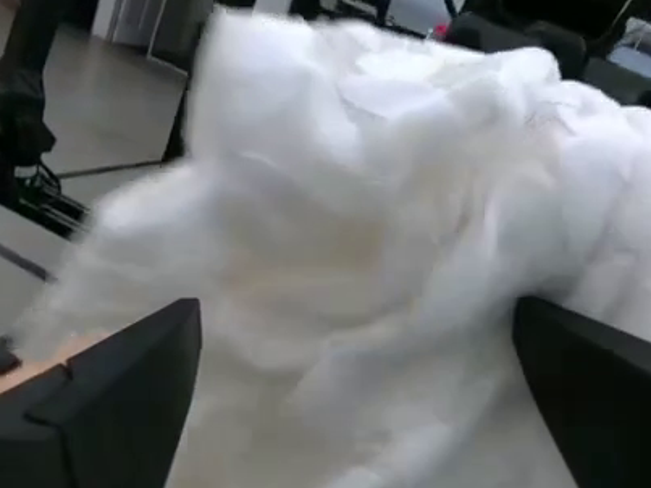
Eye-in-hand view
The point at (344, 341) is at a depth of 10.9 centimetres.
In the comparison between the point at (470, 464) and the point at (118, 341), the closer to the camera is the point at (118, 341).
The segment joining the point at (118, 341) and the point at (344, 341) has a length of 4.6 centimetres.
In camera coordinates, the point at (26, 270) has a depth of 204.4 centimetres.
